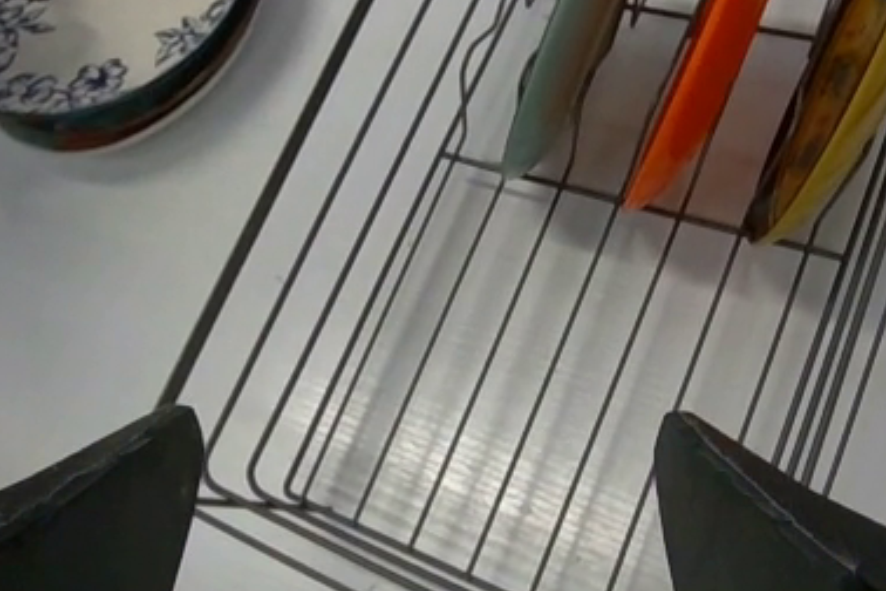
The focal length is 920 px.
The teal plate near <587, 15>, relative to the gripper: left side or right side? right
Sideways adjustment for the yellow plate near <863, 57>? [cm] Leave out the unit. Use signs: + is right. +15.3
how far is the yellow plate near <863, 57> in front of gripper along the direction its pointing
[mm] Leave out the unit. 209
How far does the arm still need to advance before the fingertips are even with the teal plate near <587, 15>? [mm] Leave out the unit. 250
